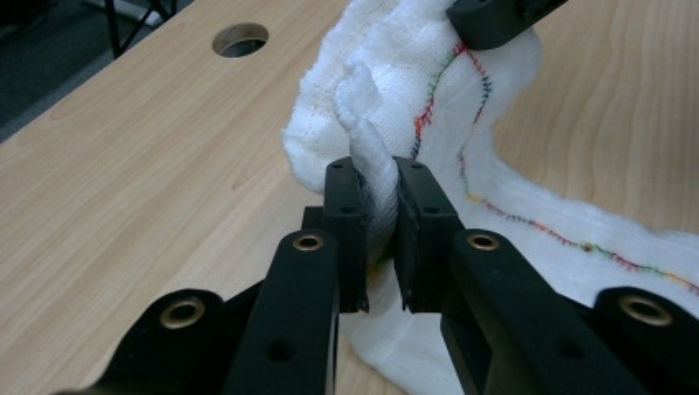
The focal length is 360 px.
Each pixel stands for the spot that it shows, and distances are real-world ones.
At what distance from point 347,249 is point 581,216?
0.17 metres

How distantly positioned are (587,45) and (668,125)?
0.09 metres

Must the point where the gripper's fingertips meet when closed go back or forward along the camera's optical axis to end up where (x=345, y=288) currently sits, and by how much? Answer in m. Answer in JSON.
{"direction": "back", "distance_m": 0.030}

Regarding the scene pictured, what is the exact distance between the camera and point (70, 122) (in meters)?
0.27

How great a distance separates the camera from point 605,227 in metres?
0.19

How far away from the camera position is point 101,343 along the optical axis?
0.18 meters

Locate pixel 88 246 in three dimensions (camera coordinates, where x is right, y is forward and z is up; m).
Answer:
(-0.155, 0.210, -0.029)

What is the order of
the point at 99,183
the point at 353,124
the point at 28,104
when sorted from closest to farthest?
the point at 353,124 < the point at 99,183 < the point at 28,104

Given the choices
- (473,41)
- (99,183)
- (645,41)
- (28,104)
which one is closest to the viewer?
(473,41)

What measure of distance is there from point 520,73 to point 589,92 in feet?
0.46

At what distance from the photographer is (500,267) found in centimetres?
6.5

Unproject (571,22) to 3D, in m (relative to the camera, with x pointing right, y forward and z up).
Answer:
(0.183, 0.293, 0.145)

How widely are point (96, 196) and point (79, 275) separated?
5.4 cm

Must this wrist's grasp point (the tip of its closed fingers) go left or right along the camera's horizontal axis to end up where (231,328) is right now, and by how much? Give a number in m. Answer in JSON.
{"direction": "left", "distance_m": 0.030}

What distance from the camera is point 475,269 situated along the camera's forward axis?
0.06 metres

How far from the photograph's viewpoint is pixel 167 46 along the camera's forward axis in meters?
0.31

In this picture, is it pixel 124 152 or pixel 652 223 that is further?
pixel 124 152

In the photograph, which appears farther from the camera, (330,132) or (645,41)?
(645,41)

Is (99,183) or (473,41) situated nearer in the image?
(473,41)

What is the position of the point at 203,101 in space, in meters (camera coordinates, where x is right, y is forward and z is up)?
(-0.111, 0.271, 0.074)

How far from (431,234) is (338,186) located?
0.085ft

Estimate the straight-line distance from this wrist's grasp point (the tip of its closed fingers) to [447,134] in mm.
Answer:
49

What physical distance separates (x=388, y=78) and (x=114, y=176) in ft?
0.69

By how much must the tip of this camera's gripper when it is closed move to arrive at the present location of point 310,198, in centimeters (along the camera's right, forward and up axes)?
(-3.3, 10.5, 0.2)

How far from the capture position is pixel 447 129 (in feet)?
0.46

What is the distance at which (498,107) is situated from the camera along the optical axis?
0.15 metres

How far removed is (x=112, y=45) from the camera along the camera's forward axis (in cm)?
107.6
